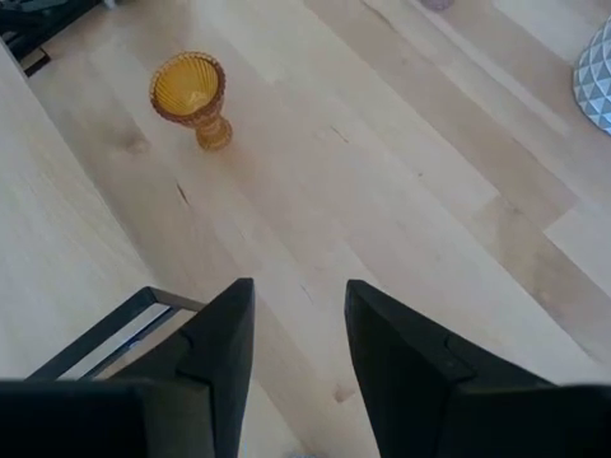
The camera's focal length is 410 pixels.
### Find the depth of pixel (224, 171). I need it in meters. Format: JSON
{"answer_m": 0.425}

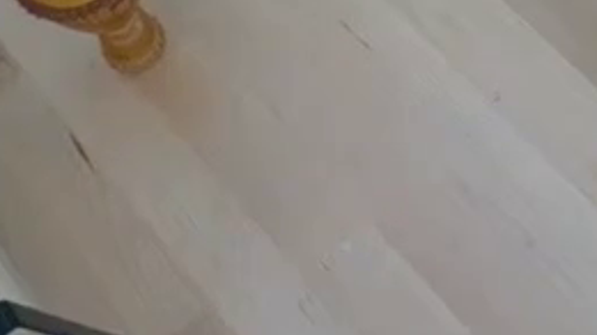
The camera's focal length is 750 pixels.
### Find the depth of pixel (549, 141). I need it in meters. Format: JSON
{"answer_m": 0.405}

